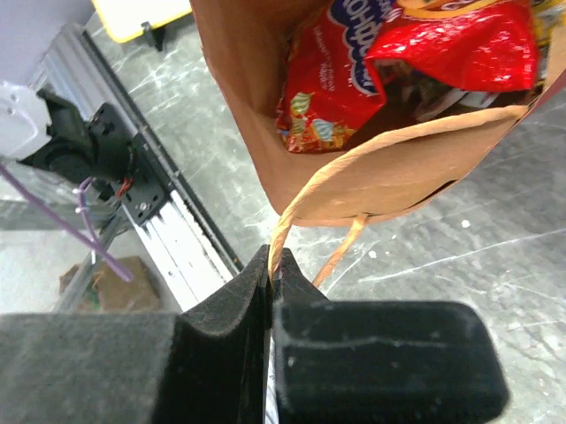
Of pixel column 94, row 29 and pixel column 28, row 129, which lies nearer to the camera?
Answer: pixel column 28, row 129
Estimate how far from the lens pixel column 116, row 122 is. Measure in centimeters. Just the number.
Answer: 52.6
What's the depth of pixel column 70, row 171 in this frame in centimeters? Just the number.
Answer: 41.1
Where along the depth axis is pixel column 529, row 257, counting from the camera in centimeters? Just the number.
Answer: 31.1
